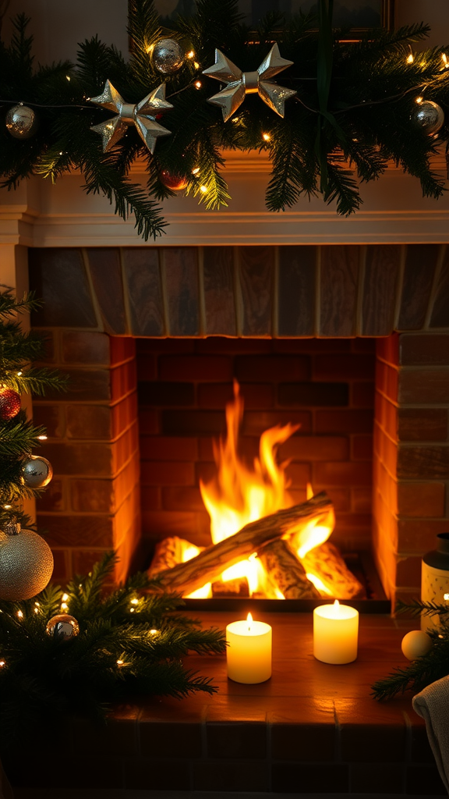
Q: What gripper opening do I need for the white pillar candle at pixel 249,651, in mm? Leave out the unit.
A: 77
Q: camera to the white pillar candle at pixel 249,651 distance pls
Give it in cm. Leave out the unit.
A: 191.3
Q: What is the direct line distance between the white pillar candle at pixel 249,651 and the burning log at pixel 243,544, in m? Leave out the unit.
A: 0.368
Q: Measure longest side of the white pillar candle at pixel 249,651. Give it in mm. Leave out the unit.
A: 119
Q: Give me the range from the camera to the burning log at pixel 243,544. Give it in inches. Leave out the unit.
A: 88.8
